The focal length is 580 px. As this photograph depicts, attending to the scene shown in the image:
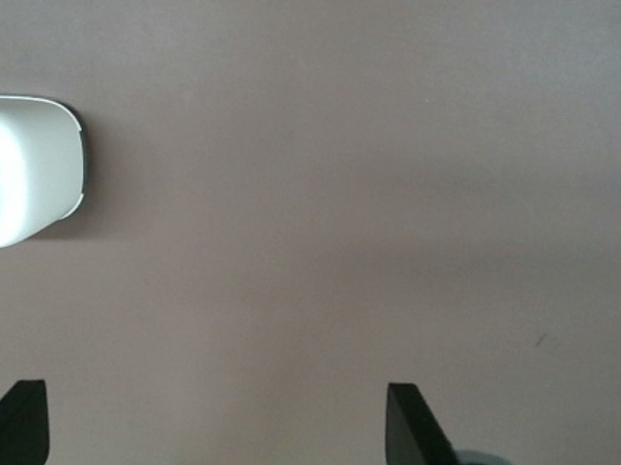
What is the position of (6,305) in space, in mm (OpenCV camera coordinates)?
(-361, 87, 656)

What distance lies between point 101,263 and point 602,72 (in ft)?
1.945

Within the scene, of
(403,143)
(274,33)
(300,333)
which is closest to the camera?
(274,33)

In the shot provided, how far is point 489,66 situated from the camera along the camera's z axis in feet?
2.061

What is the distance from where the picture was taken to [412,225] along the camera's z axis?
66.6 centimetres

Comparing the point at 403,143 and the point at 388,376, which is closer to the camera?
the point at 403,143

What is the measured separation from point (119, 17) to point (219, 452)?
0.528m

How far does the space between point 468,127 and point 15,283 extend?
1.798 ft

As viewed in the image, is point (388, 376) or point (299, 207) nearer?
point (299, 207)

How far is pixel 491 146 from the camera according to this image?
650mm

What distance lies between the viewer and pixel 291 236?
65.9 centimetres

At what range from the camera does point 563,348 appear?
71.6 centimetres

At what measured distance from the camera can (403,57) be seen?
61.9 cm

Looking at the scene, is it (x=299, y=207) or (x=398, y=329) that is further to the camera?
(x=398, y=329)

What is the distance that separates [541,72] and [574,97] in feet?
0.151

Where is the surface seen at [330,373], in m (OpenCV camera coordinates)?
(0.022, 0.168, 0.704)

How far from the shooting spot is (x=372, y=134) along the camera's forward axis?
0.637 m

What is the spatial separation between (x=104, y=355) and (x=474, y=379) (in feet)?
1.455

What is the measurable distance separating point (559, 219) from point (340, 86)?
289 mm

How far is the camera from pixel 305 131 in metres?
0.631

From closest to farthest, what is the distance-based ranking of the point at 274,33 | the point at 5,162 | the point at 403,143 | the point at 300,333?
the point at 5,162 < the point at 274,33 < the point at 403,143 < the point at 300,333

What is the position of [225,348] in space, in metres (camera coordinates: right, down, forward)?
(-0.103, 0.137, 0.687)

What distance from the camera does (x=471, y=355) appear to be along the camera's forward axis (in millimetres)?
710
